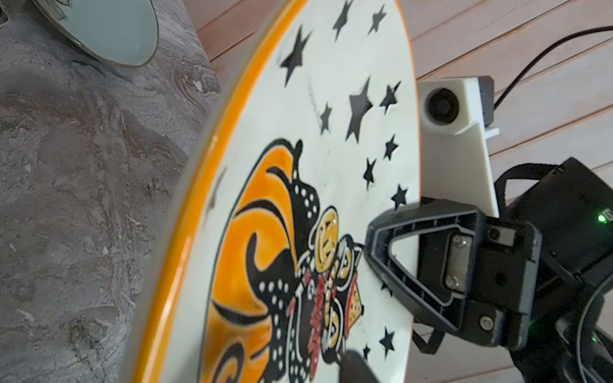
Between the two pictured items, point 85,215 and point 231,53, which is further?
point 231,53

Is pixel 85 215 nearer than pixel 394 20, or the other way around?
pixel 394 20

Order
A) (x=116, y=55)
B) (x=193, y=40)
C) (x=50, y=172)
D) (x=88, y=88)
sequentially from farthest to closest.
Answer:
(x=193, y=40)
(x=116, y=55)
(x=88, y=88)
(x=50, y=172)

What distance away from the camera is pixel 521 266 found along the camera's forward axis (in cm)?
24.6

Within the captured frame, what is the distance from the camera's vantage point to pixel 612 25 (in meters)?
0.551

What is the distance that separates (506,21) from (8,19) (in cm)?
57.8

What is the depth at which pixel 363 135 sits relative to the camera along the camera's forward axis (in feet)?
0.538

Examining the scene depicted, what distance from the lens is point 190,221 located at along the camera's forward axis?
0.064 meters

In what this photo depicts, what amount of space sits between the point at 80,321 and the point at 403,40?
0.270 m

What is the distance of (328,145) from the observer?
13.5cm

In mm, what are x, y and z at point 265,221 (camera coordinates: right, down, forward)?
(-11, 6, 100)

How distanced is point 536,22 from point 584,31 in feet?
0.183

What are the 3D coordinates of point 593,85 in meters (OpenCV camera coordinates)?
(0.363, -0.132, 0.573)

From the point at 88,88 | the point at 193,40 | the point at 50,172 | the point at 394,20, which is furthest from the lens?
the point at 193,40

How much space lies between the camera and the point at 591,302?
0.308 meters

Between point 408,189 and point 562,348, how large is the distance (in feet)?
0.569

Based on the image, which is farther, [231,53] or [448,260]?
[231,53]

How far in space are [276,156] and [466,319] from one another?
189mm

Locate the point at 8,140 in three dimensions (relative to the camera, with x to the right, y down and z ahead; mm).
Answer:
(-216, -34, 272)

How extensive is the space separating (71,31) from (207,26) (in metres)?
0.316

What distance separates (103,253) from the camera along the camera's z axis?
320 mm

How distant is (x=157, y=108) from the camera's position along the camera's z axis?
44.8 cm

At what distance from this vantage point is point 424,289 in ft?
0.769
